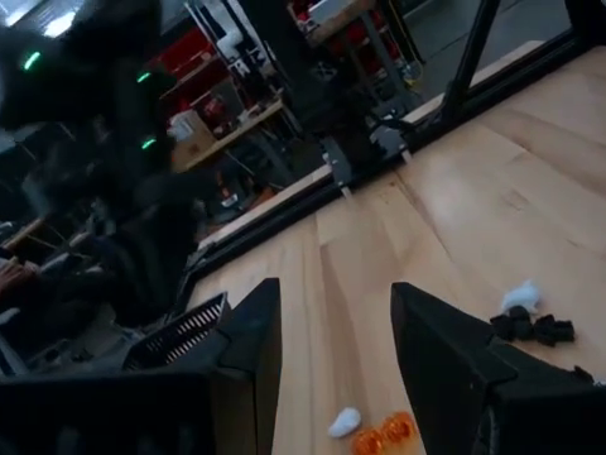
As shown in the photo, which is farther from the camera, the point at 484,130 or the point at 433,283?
the point at 484,130

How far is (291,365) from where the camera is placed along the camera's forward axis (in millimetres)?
389

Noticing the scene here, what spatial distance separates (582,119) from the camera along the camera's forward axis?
0.430 m

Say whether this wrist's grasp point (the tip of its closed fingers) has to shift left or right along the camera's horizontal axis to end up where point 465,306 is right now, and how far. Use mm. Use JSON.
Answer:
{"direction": "right", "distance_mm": 115}

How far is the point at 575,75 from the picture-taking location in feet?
1.693

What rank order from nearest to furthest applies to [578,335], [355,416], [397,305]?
[397,305] < [578,335] < [355,416]

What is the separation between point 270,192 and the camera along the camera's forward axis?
2521mm

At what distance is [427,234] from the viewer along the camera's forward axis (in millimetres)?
430

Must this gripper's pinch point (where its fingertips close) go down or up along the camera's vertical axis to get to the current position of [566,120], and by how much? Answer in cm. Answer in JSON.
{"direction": "up", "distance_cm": 14.1}

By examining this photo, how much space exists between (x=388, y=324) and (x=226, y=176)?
2344 millimetres

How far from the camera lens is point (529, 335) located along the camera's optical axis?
26.2cm

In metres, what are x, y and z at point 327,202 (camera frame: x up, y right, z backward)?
(0.039, 0.040, -0.650)

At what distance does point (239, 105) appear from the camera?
2.789 metres

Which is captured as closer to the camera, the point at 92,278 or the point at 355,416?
the point at 355,416

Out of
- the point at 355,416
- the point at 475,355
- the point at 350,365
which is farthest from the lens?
the point at 350,365

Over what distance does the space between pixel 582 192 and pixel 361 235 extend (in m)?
0.240

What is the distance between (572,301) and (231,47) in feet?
8.115

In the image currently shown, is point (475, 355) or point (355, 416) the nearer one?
point (475, 355)

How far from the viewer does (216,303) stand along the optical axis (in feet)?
1.582

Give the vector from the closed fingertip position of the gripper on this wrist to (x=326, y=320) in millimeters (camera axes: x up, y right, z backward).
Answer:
(-74, 9, -304)

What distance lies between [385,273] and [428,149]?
0.256 metres

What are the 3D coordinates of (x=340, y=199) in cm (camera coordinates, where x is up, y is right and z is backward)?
(4.4, 5.9, -63.9)

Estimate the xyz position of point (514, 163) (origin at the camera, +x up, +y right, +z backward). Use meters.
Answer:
(0.070, 0.233, -0.438)

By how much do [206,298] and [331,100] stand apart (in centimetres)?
34.7

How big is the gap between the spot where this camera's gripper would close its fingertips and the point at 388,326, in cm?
26.2

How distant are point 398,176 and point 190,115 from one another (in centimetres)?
221.5

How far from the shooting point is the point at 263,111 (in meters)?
2.590
